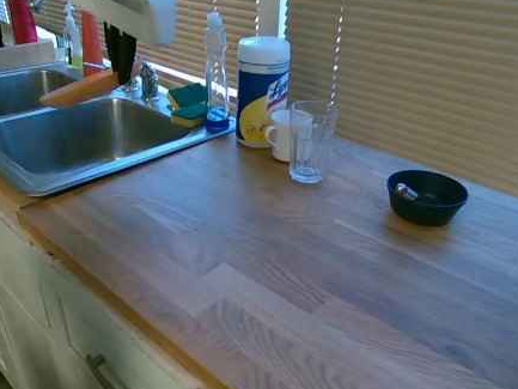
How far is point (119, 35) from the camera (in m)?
0.694
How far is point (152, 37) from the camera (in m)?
0.638
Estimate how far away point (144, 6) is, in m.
0.624
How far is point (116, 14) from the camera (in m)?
0.664
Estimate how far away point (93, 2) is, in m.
0.685
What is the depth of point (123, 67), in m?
0.726
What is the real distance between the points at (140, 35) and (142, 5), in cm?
4.1
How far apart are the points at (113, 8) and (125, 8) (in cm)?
2.7
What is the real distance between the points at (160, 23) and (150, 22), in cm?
2.0
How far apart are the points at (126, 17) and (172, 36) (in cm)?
7.3
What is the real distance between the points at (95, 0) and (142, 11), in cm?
10.0
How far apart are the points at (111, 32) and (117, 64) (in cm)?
4.6
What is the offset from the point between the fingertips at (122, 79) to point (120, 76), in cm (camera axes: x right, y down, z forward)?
0.0, 0.0, -1.8
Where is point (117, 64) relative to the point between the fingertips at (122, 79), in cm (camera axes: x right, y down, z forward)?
-0.1, -1.6, -2.9
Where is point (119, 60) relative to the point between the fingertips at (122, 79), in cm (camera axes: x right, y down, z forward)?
0.2, -1.9, -3.5
